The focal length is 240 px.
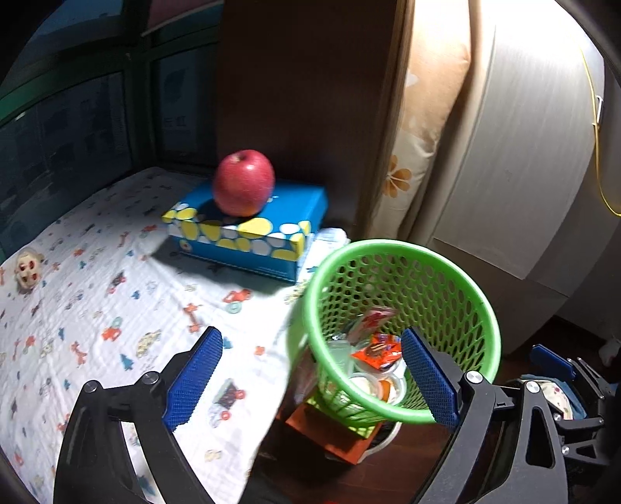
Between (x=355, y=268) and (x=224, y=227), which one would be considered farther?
(x=355, y=268)

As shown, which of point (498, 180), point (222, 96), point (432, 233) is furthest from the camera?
point (432, 233)

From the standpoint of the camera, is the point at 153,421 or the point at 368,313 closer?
the point at 153,421

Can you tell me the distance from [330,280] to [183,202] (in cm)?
26.5

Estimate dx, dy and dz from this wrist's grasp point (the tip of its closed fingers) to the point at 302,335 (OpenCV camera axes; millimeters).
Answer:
(-8, 52, 149)

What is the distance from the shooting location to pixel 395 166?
0.601m

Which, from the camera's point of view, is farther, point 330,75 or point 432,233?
point 432,233

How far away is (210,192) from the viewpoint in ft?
1.197

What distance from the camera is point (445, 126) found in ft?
1.728

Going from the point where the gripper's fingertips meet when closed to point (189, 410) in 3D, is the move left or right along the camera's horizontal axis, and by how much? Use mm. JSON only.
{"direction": "left", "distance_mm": 45}

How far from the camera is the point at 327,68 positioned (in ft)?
0.851

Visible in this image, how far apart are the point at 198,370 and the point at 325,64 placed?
38.0cm

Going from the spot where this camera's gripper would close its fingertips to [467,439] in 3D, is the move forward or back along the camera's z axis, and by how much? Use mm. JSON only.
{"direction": "back", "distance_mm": 90}

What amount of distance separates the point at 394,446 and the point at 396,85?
0.977 metres

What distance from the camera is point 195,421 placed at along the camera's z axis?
193 mm

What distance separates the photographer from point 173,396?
6.1 cm

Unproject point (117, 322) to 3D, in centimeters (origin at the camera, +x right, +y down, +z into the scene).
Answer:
(-28.9, 8.8, 26.3)

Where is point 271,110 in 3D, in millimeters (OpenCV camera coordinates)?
(-63, -252, 330)

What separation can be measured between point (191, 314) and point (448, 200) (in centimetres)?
61.5

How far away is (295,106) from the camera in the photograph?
0.314 m

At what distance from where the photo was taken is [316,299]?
0.263 m

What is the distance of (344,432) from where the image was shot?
0.414 metres

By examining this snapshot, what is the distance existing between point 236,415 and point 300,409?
29.5 cm

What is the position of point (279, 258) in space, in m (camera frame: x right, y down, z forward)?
(-0.040, -0.006, 0.311)

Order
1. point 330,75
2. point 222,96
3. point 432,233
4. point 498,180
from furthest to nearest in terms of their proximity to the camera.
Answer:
point 432,233 > point 498,180 > point 222,96 > point 330,75

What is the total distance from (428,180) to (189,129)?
0.810 metres

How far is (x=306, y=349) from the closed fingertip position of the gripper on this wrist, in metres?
0.161
